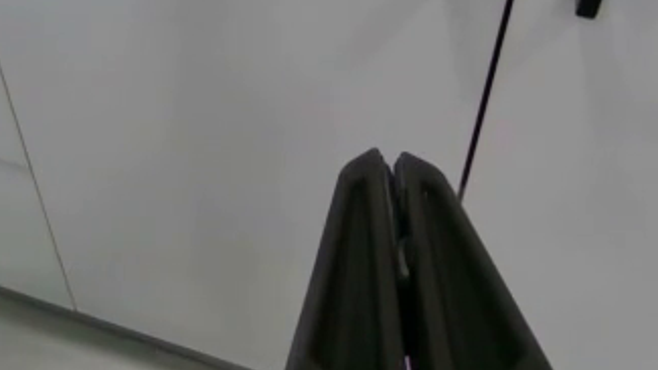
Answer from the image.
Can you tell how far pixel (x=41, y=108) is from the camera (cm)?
It's roughly 56.2 cm from the lens.
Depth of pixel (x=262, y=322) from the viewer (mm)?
I'd say 653 mm.
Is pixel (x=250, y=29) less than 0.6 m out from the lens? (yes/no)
Yes.
